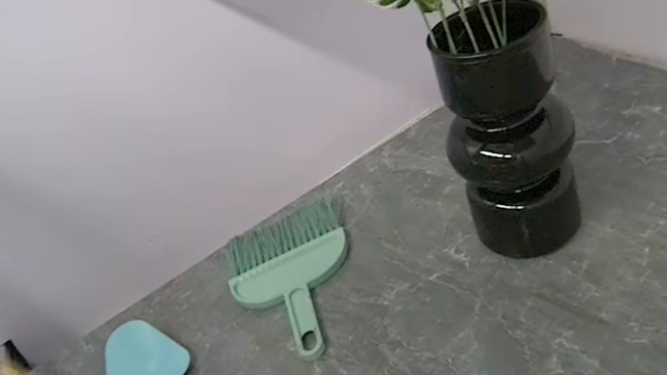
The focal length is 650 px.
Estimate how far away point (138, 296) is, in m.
0.693
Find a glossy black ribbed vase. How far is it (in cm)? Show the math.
Position in the image: (514, 127)
Endpoints: (447, 145), (571, 114)
Span in the image = √((571 - 447)² + (145 - 114)²) = 128 px
Real span ≈ 9.9 cm
Depth = focal length · real span / span in the image = 650 · 9.9 / 128 = 50.3 cm
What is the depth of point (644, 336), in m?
0.444
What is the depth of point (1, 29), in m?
0.571
